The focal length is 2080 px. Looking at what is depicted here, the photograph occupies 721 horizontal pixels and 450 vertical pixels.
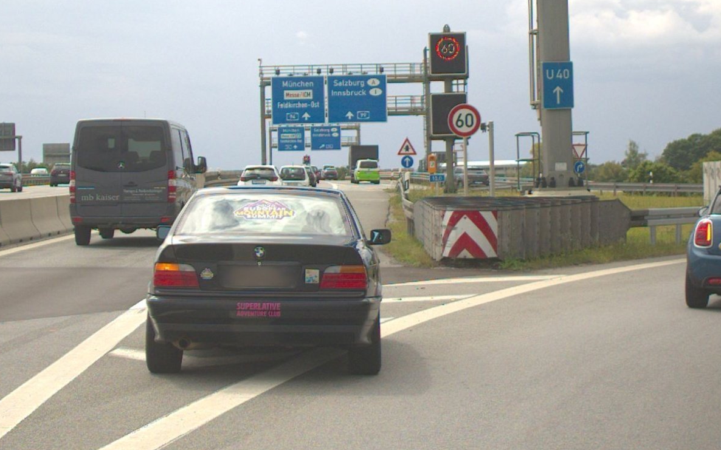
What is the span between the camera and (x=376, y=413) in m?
12.8

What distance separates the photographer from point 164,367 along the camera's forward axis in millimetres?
14883

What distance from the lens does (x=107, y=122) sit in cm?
3631

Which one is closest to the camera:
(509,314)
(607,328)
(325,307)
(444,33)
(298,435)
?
(298,435)

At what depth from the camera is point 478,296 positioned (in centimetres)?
2422

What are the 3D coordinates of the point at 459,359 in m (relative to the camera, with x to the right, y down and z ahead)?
(0.78, 1.05, 16.39)

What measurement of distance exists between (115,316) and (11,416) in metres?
7.79

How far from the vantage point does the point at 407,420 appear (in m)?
12.4

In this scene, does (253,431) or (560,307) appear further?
(560,307)

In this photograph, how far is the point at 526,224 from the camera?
3014cm

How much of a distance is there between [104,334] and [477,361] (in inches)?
145

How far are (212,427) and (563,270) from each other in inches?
728

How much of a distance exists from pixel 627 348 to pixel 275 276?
4.67 meters

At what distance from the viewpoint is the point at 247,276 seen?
45.8 ft

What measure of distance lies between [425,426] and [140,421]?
167 cm

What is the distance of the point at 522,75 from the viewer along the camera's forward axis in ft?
151

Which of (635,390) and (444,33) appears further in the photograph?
(444,33)

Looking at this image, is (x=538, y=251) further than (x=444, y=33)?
No

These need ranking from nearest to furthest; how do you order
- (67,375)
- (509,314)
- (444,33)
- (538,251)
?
(67,375) → (509,314) → (538,251) → (444,33)

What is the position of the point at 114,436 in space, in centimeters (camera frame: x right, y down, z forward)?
(-136, 117, 1154)

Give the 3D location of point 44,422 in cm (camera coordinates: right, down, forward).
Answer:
(-184, 115, 1213)

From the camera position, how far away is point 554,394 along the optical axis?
14004 millimetres

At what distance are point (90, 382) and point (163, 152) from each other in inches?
874
